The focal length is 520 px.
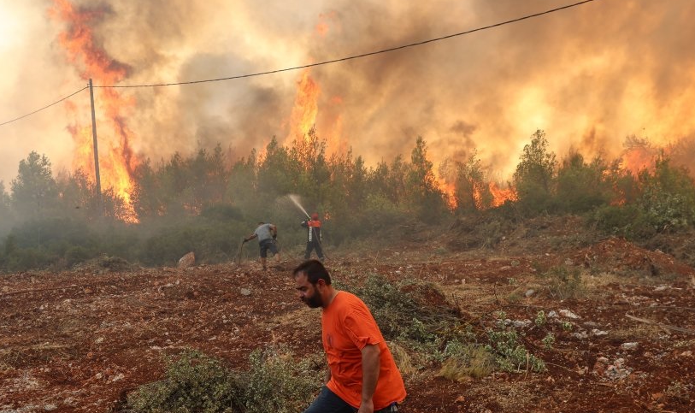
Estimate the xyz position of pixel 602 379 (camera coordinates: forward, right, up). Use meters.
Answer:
(5.44, 2.64, -1.79)

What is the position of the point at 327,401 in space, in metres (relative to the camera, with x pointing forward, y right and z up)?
(3.14, -0.12, -1.17)

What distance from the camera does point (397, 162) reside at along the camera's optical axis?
3862 cm

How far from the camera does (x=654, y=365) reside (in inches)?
222

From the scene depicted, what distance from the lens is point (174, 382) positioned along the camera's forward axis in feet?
16.1

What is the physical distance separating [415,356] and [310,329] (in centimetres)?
212

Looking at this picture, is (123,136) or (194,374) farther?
(123,136)

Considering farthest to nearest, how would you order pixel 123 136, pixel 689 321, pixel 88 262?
pixel 123 136
pixel 88 262
pixel 689 321

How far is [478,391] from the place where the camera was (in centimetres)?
529

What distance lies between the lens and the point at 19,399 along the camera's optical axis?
587 centimetres

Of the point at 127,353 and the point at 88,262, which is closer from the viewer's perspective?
the point at 127,353

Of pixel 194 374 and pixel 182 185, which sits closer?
pixel 194 374

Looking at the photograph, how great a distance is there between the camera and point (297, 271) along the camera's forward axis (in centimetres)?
313

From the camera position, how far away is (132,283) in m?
13.6

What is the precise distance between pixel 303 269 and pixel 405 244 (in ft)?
75.6

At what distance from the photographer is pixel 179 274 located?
1594 centimetres

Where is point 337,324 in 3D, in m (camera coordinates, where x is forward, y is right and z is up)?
(3.01, -0.06, -0.68)

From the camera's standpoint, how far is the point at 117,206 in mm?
41582

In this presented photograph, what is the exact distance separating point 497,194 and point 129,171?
28095 mm

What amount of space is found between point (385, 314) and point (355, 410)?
417cm

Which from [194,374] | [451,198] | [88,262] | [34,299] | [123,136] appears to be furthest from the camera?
[123,136]

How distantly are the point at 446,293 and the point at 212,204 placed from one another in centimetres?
2541

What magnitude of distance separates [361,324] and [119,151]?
4144 cm
